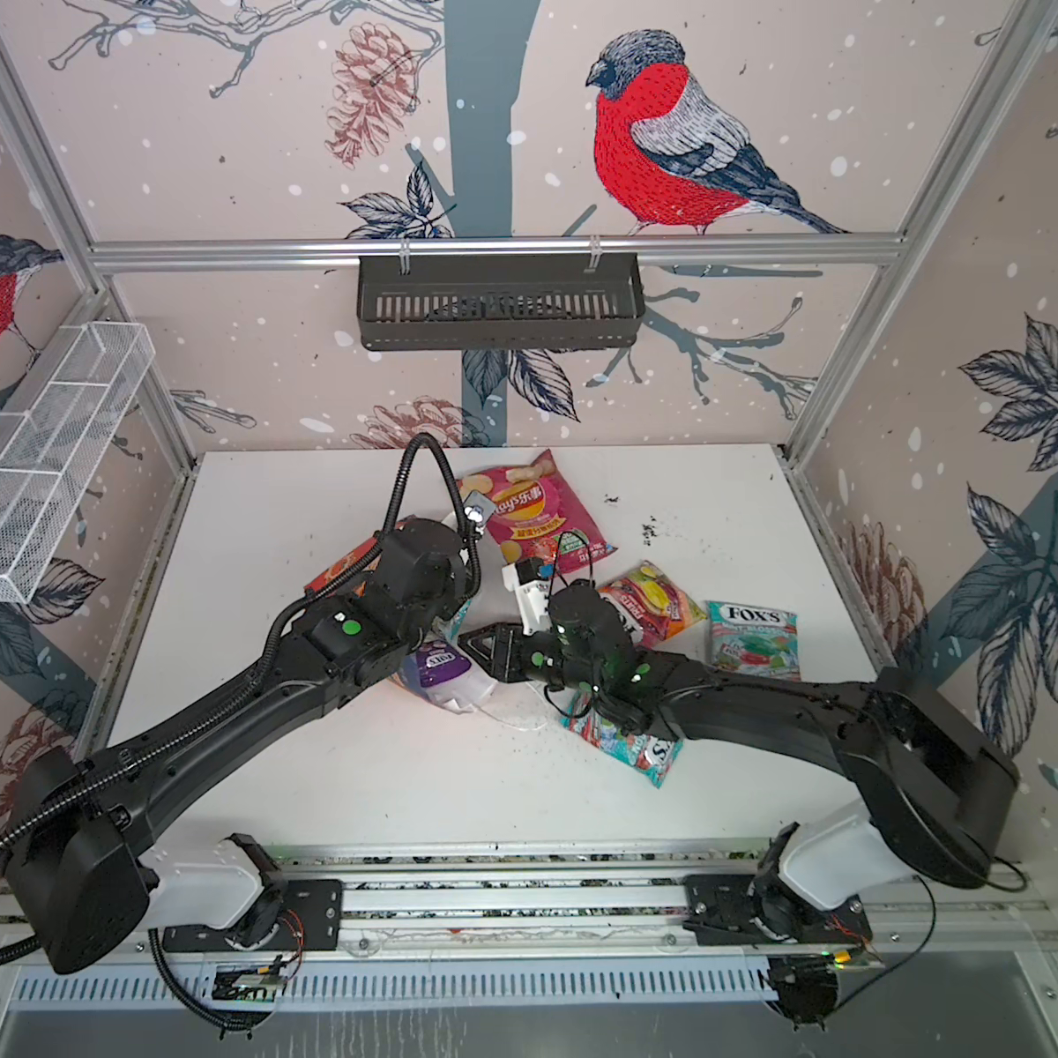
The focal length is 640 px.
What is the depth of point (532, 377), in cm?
116.2
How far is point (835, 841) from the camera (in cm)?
56.1
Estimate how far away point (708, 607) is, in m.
1.001
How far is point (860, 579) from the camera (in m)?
1.085
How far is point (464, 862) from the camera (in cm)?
81.0
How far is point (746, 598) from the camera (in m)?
1.031
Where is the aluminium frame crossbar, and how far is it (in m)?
(100, 257), 0.942 m
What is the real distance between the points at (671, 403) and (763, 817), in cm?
70.3
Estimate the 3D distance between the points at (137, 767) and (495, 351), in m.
0.863
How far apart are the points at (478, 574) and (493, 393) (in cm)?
56.7
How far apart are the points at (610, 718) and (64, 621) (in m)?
0.772
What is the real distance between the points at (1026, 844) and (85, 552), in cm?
133.0
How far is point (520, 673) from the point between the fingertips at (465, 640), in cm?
10.3
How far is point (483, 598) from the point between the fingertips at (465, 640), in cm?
11.2
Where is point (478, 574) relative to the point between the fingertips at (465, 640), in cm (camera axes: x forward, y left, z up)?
-13.5, -1.2, 9.9
